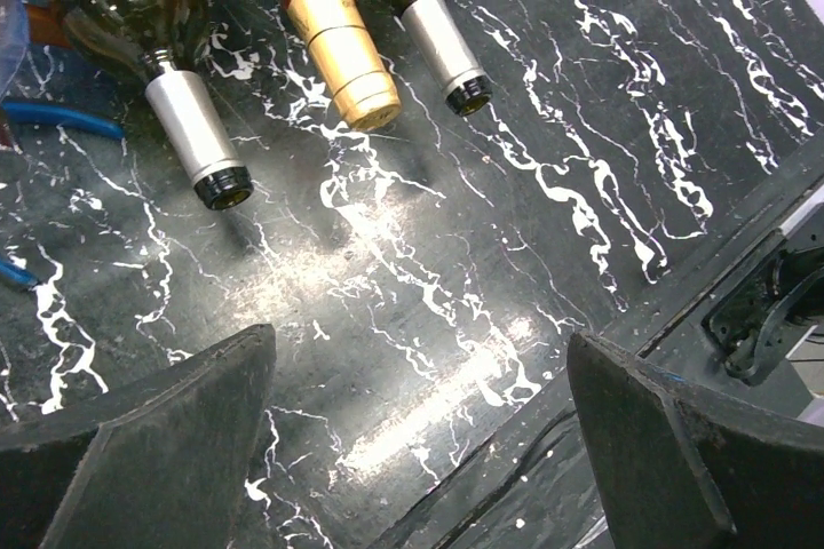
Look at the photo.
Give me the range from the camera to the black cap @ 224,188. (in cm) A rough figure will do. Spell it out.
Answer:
Twenty-five centimetres.
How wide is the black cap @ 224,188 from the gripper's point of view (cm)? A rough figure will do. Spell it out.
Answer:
Three centimetres.
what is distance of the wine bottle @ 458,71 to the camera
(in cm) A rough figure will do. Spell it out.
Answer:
Twenty-nine centimetres.
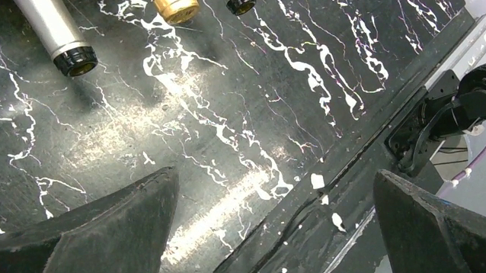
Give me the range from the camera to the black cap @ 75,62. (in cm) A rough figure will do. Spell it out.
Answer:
Twenty-four centimetres.
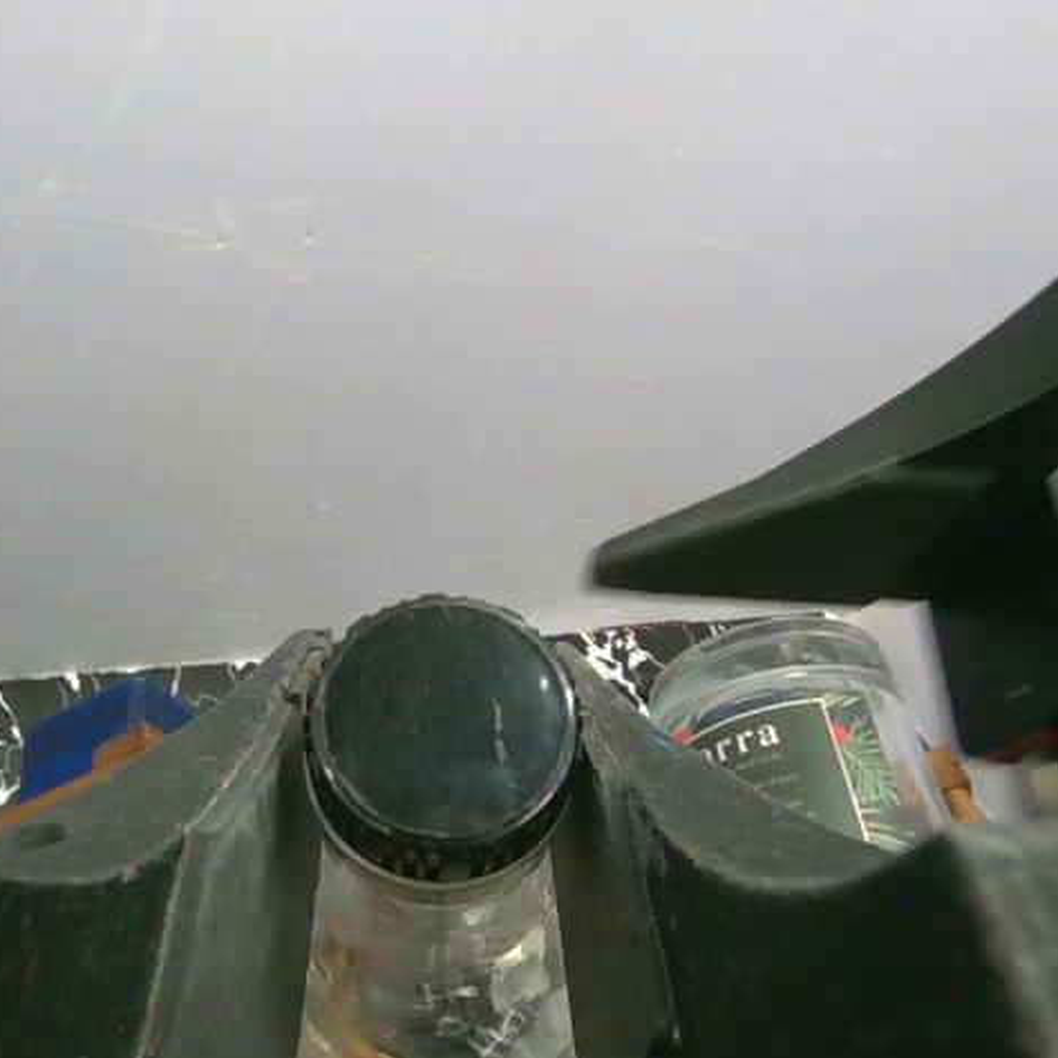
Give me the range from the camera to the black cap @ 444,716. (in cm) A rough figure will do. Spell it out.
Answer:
Ten centimetres.
